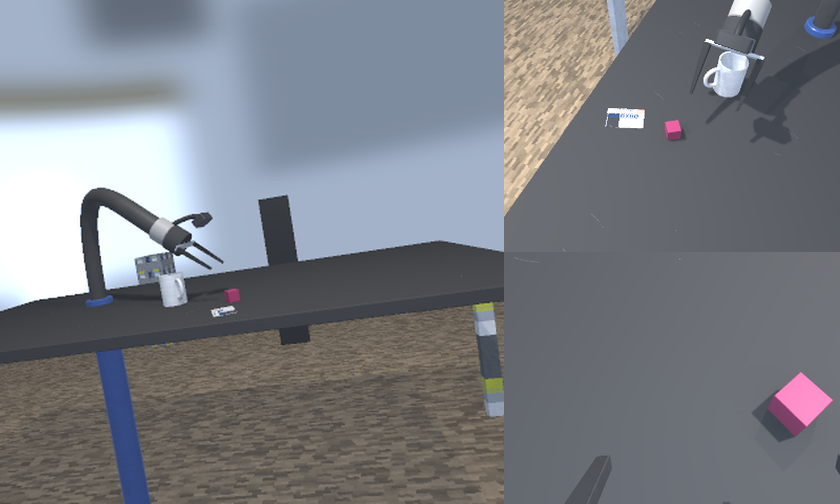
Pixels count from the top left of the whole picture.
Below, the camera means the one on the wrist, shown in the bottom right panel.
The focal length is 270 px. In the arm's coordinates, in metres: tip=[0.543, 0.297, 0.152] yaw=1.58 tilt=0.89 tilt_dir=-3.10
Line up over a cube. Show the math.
Cube: pixel (798, 404)
Spot straight below the gripper: (719, 480)
Gap right in the picture ~ 0.056 m
Gap up in the picture ~ 0.045 m
Picture right, in the arm's axes = (cos(yaw), sin(yaw)) = (cos(1.58), sin(1.58)) = (-0.009, 1.000)
Picture up, in the arm's axes = (-sin(yaw), cos(yaw)) = (-1.000, -0.009)
Move = gap right * picture right + gap up * picture up = 0.056 * (-0.009, 1.000) + 0.045 * (-1.000, -0.009) = (-0.046, 0.056) m
Goal = tip + move = (0.543, 0.297) + (-0.046, 0.056) = (0.497, 0.353) m
Length of the move = sqrt((-0.046)**2 + 0.056**2) = 0.072 m
Already lined up (within 0.02 m)? 0.072 >= 0.02, so no
